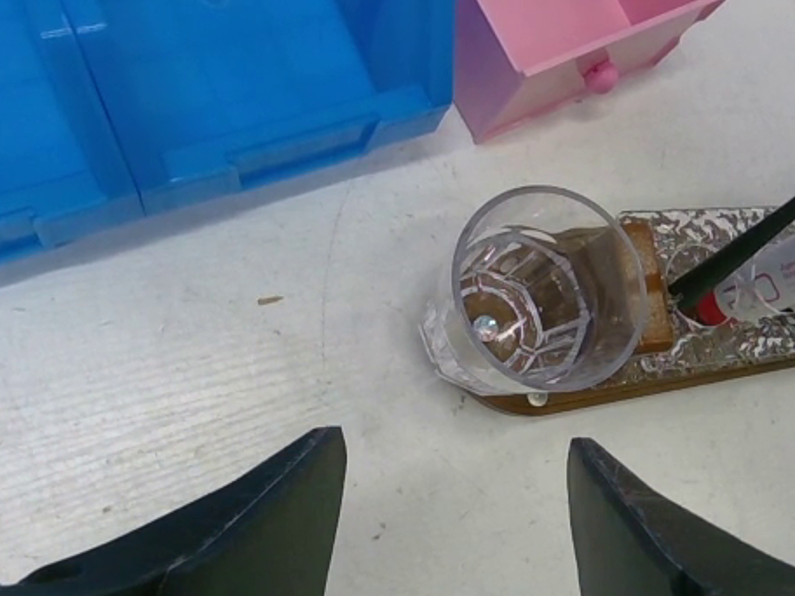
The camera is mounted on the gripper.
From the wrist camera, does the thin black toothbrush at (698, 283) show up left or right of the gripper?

For the thin black toothbrush at (698, 283), it's right.

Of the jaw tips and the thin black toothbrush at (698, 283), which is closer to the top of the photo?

The thin black toothbrush at (698, 283) is closer to the top edge than the jaw tips.

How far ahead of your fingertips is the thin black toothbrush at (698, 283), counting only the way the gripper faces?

Approx. 14.6 centimetres.

